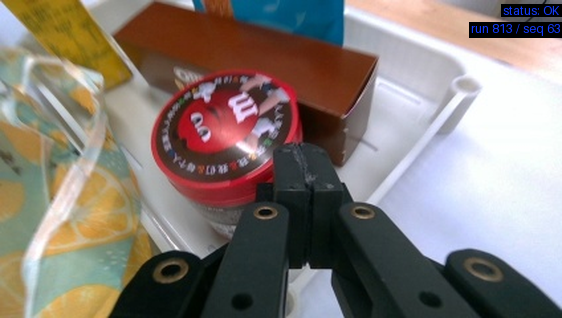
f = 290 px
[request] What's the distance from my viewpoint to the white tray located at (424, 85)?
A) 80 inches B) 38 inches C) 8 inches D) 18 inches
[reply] C
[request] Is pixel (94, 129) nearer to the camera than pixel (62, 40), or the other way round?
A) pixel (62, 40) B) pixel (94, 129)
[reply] B
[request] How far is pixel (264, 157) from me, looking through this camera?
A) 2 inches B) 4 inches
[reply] B
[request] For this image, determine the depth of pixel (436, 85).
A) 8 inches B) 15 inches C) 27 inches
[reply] A
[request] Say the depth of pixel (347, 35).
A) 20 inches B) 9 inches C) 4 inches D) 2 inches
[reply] B
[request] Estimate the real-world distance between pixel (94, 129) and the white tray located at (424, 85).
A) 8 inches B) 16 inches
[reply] A
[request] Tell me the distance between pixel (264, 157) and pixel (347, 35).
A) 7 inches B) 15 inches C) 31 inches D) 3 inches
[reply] A
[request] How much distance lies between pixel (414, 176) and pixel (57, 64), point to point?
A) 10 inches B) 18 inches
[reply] A
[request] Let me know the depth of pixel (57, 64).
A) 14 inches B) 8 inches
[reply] B
